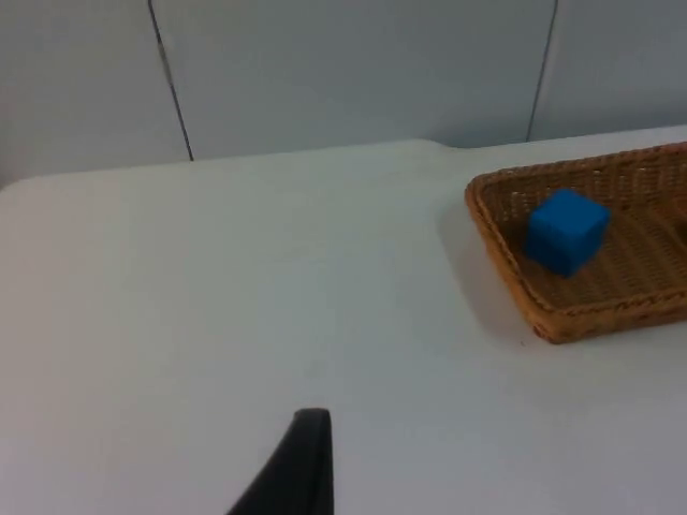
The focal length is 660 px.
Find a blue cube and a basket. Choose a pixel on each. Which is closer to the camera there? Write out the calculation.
Blue cube: pixel (566, 230), depth: about 56.3 cm
Basket: pixel (559, 311), depth: about 50.7 cm
Depths: 50.7 < 56.3
Closer: basket
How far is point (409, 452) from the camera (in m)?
0.50
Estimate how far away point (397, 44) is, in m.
0.67
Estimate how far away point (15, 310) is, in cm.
59.7
